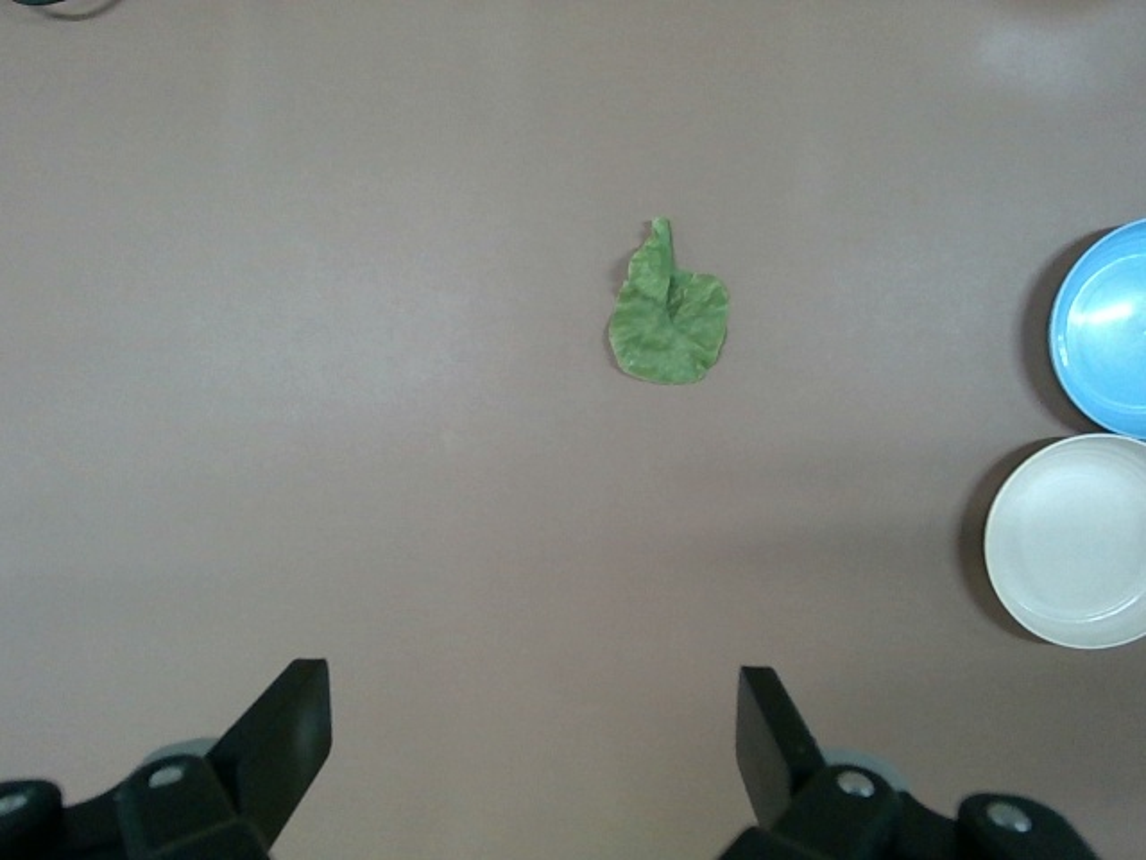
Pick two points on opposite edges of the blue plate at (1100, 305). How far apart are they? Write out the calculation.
Real size: about 15.9 cm
Edge pixels: (1097, 242), (1097, 421)
Size in pixels = 421 - 242 = 179 px
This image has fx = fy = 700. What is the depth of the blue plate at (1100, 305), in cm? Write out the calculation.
Distance = focal length * real size / size in pixels = 700 * 15.9 / 179 = 62.2 cm
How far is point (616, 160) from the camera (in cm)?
63.3
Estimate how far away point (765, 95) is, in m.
0.627
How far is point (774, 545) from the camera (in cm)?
65.5
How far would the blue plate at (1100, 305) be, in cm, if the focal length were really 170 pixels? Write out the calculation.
Distance = focal length * real size / size in pixels = 170 * 15.9 / 179 = 15.1 cm
